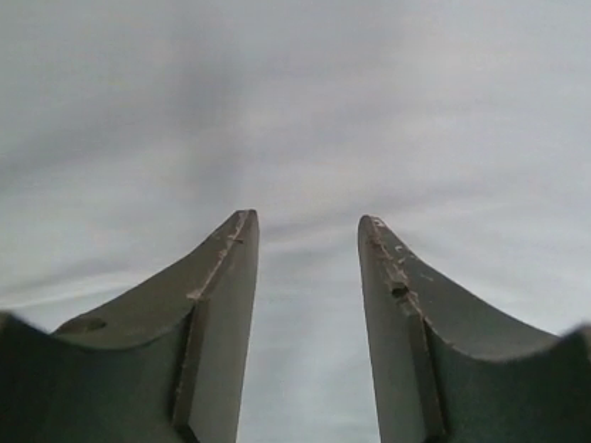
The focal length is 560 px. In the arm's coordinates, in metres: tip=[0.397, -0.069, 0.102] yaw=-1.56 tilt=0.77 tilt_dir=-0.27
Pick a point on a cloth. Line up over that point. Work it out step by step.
Cloth: pixel (506, 90)
Where the gripper would land: (253, 175)
Offset right in the picture ~ 0.120 m
Offset up in the picture ~ 0.039 m
Picture right, in the arm's axes = (cos(yaw), sin(yaw)) = (cos(-1.56), sin(-1.56)) = (0.011, -1.000)
Picture up, in the arm's axes = (-sin(yaw), cos(yaw)) = (1.000, 0.011)
Move = offset right * picture right + offset up * picture up = 0.120 * (0.011, -1.000) + 0.039 * (1.000, 0.011) = (0.040, -0.120) m
Goal = tip + move = (0.397, -0.069) + (0.040, -0.120) = (0.437, -0.189) m
Distance to move = sqrt(0.040**2 + (-0.120)**2) = 0.126 m
Lined up before moving (within 0.02 m)? 0.126 >= 0.02, so no
